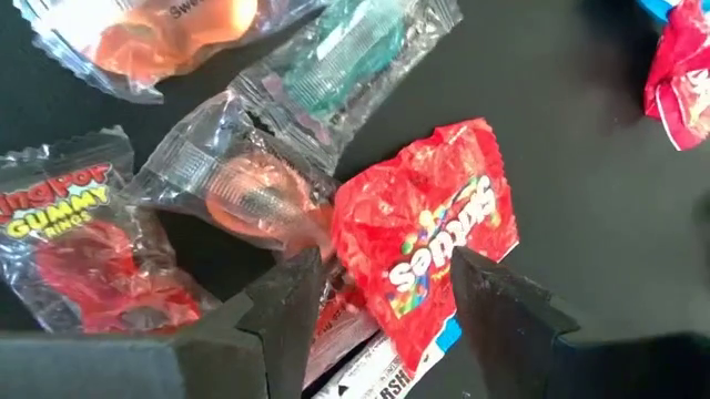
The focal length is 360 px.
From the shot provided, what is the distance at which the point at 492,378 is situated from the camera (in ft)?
0.26

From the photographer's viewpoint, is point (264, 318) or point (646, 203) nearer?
point (264, 318)

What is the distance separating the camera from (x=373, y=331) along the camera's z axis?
12.9 cm

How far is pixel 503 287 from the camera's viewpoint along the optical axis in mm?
77

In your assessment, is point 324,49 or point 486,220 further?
point 486,220

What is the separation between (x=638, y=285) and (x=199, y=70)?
0.26 m

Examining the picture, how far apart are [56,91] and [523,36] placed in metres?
0.16

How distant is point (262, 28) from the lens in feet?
0.32

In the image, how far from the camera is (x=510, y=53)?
146 millimetres

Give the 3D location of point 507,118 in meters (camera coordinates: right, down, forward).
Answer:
(0.063, -0.036, 0.151)

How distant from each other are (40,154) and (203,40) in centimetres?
4.8

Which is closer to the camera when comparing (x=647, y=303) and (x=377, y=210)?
(x=377, y=210)

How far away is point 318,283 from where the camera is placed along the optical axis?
0.10 meters

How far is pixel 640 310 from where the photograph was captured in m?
0.23

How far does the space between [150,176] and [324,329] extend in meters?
0.07

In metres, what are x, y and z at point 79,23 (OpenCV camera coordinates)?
(-0.063, -0.041, 0.081)

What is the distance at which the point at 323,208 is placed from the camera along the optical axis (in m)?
0.11
